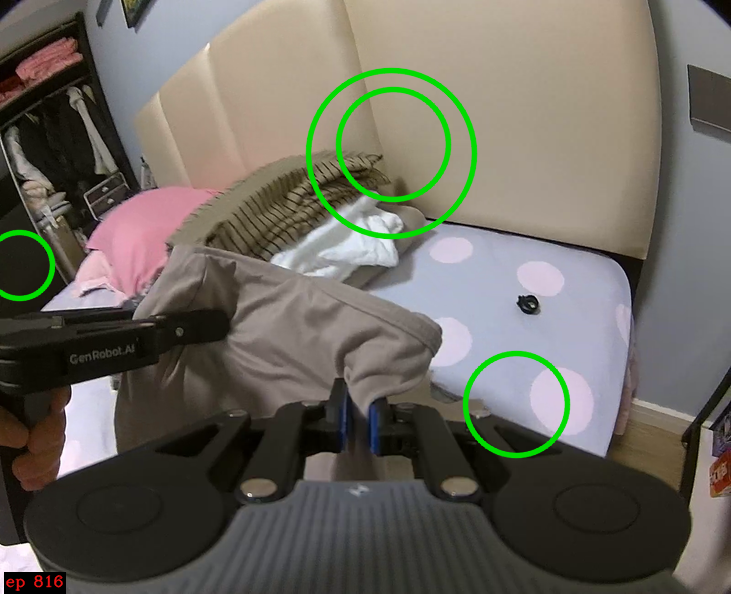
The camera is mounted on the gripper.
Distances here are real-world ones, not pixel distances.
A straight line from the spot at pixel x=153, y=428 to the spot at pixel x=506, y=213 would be 23.1 inches long.
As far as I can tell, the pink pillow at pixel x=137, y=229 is 28.2 inches from the camera.
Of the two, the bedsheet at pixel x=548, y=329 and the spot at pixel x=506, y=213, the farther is the spot at pixel x=506, y=213.
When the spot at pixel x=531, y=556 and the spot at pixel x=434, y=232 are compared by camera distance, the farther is the spot at pixel x=434, y=232.
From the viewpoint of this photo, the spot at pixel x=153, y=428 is 7.1 inches away.
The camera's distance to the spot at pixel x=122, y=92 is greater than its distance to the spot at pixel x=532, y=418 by 44.7 inches.
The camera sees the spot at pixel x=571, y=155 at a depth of 15.9 inches.
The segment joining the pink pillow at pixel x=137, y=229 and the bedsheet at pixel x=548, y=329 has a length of 35.0 inches.
